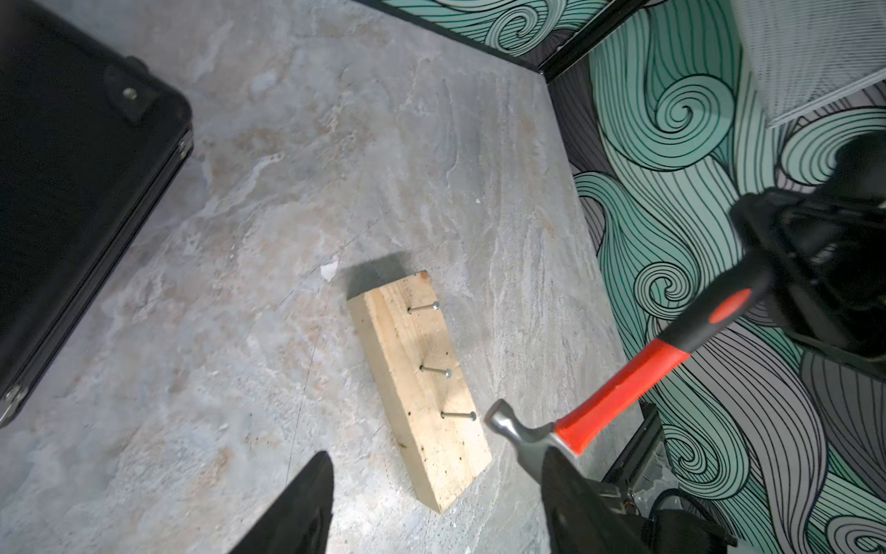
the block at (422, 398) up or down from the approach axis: down
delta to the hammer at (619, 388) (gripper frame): 0.122 m right, 0.065 m down, 0.094 m forward
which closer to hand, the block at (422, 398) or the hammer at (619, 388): hammer
